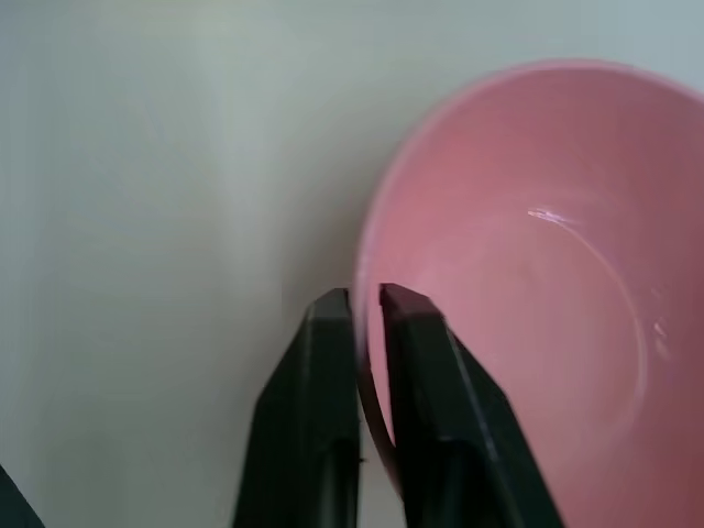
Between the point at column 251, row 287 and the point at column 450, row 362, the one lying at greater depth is the point at column 251, row 287.
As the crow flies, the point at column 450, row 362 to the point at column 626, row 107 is 8.6 centimeters.
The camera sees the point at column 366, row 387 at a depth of 8.1 centimeters.
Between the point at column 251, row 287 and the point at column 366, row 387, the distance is 6.8 centimeters.
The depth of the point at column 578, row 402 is 13.5 centimeters.
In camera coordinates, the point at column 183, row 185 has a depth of 14.2 centimeters.
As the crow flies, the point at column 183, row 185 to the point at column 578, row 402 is 14.4 centimeters.
